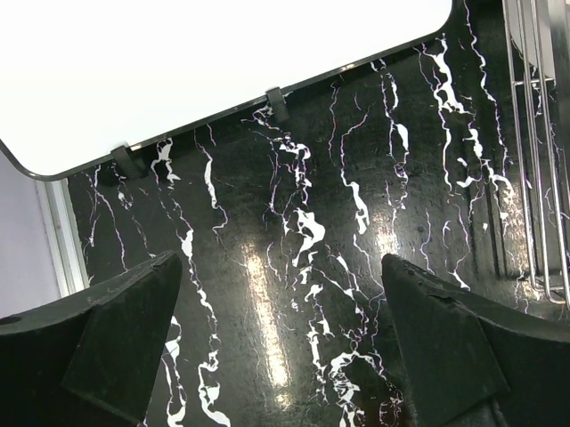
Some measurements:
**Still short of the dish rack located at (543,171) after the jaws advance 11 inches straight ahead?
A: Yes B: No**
B

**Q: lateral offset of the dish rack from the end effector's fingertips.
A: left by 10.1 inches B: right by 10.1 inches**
B

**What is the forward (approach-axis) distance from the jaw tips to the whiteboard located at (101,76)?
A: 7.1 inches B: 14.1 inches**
A

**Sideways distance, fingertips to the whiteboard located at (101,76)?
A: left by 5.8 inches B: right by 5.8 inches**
A

